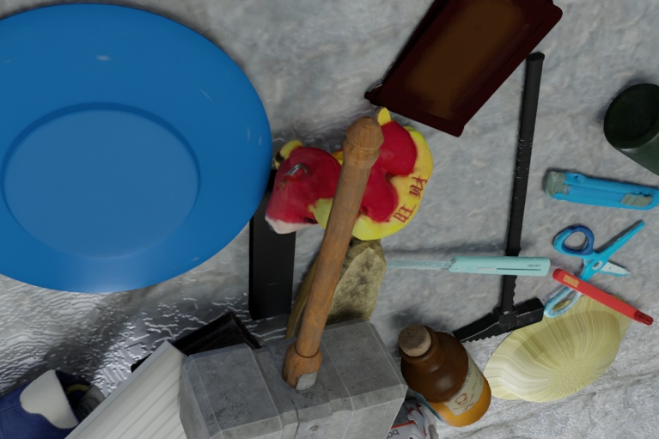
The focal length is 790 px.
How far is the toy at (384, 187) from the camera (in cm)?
55.8
